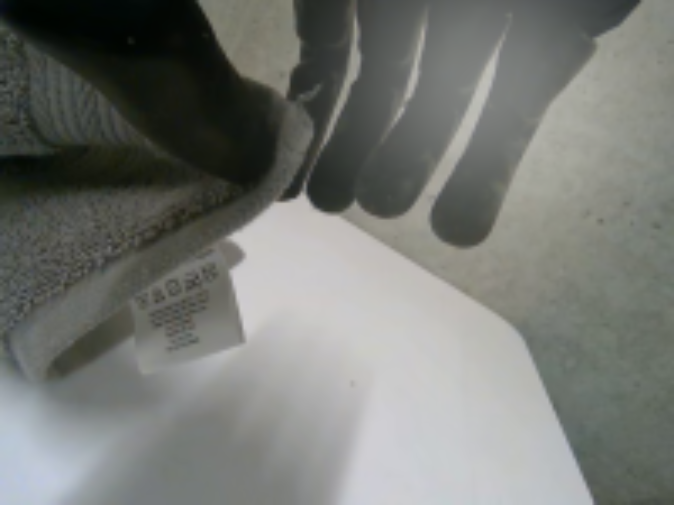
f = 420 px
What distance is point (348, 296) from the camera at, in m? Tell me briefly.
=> About 0.441 m from the camera.
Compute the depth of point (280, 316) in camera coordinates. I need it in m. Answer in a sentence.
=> Point (280, 316) sits about 0.343 m away.
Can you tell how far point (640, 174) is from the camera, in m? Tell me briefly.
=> 0.591 m from the camera.
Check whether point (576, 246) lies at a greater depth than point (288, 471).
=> yes
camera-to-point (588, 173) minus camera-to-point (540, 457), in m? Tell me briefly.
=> By about 0.244 m.
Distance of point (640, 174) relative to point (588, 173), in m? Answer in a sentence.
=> That's roughly 0.069 m.
